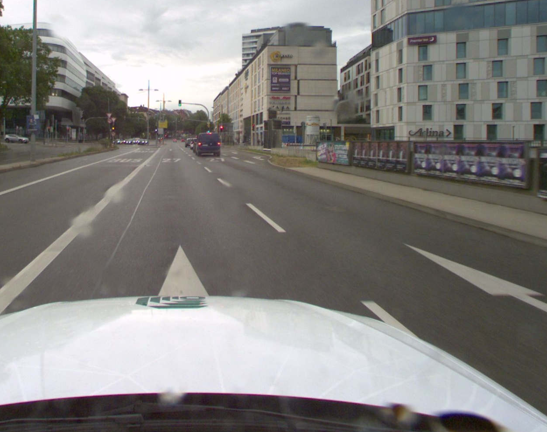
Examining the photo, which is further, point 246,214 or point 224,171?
point 224,171

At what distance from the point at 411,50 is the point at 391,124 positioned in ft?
38.8

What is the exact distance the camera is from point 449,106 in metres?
66.5

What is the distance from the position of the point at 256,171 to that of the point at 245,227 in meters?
11.7

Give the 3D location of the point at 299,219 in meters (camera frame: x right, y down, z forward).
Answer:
(0.39, 0.04, 8.64)

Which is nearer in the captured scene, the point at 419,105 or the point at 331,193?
the point at 331,193

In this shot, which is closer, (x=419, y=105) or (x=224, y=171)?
(x=224, y=171)

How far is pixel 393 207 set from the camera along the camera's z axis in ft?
34.2

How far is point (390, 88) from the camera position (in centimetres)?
7234

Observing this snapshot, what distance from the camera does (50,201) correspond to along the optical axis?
32.3 feet

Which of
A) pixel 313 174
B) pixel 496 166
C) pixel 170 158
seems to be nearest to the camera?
pixel 496 166

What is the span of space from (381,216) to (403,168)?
459 centimetres

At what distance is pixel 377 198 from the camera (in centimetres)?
1167

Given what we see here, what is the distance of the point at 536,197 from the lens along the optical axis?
29.8 feet

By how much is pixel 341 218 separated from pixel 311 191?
409 cm

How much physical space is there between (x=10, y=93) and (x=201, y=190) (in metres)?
43.9

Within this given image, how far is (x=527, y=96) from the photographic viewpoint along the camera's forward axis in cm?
6422

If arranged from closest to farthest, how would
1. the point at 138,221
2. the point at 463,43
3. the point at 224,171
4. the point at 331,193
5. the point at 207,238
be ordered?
the point at 207,238, the point at 138,221, the point at 331,193, the point at 224,171, the point at 463,43

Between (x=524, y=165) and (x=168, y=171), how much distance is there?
13369mm

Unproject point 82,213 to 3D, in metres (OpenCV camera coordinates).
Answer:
(-4.02, 0.02, 8.41)

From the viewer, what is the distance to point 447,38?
213 feet

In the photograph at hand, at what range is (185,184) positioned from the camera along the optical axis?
1370cm

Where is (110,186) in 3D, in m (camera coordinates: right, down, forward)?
(-5.16, -0.80, 12.74)
